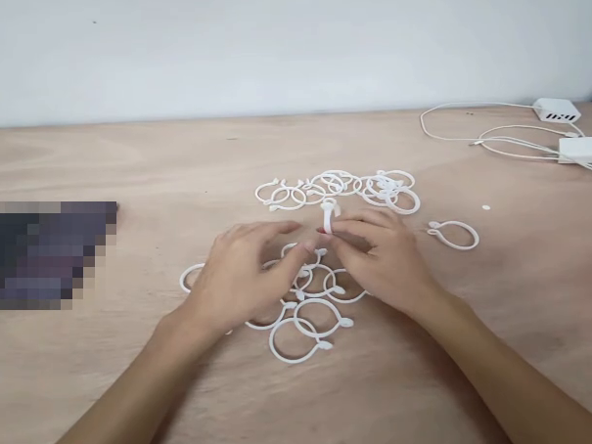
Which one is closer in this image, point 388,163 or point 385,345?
point 385,345

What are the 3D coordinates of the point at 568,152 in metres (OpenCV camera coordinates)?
(0.394, -0.135, 0.437)

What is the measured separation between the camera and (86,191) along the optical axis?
16.19 inches

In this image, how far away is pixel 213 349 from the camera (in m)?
0.292

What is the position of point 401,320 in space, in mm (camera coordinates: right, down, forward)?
(96, 116, 307)

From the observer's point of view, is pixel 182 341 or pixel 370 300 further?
pixel 370 300

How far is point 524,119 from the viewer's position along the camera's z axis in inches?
21.04

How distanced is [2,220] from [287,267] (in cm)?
36.3

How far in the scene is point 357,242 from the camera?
29.1cm

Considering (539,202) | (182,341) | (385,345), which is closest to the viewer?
(182,341)

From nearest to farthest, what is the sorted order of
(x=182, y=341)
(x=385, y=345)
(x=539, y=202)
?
(x=182, y=341) < (x=385, y=345) < (x=539, y=202)

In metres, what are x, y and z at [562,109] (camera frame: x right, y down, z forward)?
(0.484, -0.271, 0.530)

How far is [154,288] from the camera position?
0.326 meters

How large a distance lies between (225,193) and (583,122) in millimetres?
669

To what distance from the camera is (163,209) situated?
0.396 metres

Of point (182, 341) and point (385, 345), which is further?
point (385, 345)

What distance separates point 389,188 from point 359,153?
0.350ft

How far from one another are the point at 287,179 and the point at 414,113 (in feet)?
1.083

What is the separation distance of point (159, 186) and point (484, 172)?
473mm

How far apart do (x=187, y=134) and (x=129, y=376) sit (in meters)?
0.442

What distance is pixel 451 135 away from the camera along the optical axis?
505 millimetres

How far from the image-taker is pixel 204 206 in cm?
39.7

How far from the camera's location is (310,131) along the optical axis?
51.0cm
